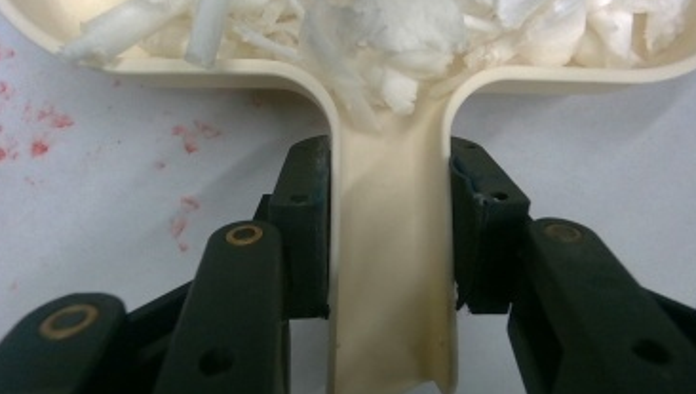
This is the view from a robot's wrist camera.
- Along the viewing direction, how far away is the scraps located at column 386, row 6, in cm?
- 8.4 centimetres from the camera.
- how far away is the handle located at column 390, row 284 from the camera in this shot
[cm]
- Close to 9.0 centimetres.
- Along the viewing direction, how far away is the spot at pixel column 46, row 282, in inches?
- 4.5 inches, roughly.
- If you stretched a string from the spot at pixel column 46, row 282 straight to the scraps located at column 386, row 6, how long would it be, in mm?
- I get 114 millimetres.
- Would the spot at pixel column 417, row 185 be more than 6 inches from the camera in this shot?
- No.
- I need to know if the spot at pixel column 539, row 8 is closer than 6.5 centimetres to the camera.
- No.
